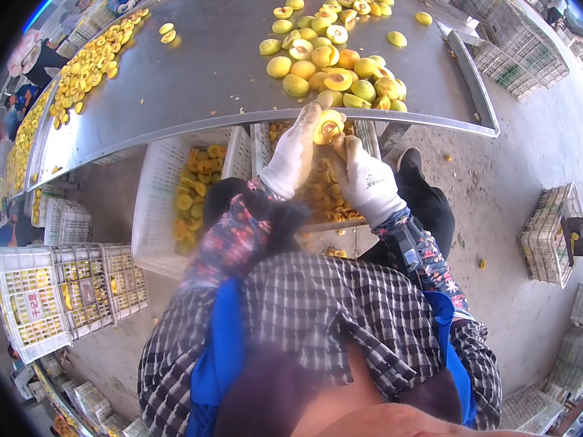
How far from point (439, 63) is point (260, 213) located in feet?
2.201

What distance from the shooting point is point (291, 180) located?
0.998 feet

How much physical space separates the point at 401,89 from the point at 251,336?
1.788 ft

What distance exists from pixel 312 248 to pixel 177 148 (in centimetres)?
69.1

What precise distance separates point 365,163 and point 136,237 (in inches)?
30.85

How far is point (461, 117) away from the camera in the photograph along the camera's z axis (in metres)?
0.408

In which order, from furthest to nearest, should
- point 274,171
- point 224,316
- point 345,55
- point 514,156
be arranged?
point 514,156
point 345,55
point 274,171
point 224,316

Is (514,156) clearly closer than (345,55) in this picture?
No

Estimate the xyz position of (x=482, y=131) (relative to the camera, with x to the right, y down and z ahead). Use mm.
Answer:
(442, -210, 351)

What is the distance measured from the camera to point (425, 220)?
348mm

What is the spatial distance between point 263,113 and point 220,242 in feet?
0.900

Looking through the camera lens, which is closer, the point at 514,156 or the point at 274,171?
the point at 274,171

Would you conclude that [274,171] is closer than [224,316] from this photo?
No

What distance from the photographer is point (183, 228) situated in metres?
0.866

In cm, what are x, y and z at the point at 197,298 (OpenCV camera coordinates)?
(-11.2, 9.3, 23.5)

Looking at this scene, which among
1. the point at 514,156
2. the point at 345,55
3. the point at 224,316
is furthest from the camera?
the point at 514,156

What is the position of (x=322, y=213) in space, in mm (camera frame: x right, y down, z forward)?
(95, -16, 678)

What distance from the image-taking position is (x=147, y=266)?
0.628 m

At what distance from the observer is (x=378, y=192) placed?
1.039 feet

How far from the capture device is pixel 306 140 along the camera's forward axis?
28.2cm

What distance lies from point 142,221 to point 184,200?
0.188 m

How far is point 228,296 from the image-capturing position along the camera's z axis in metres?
0.250

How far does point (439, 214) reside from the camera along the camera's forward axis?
0.351 metres
